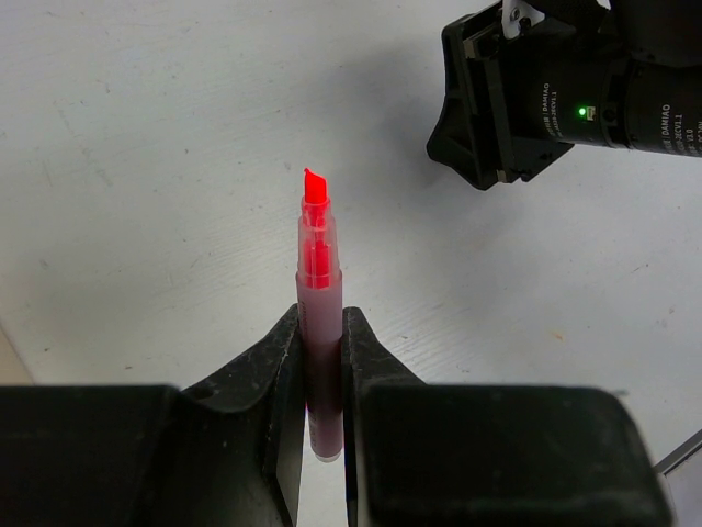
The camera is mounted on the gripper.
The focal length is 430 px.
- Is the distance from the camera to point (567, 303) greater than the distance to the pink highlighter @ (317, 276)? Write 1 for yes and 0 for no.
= 1
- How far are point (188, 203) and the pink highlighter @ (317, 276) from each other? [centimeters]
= 21.9
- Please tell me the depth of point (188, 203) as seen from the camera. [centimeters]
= 28.9
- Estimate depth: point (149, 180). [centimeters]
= 28.3
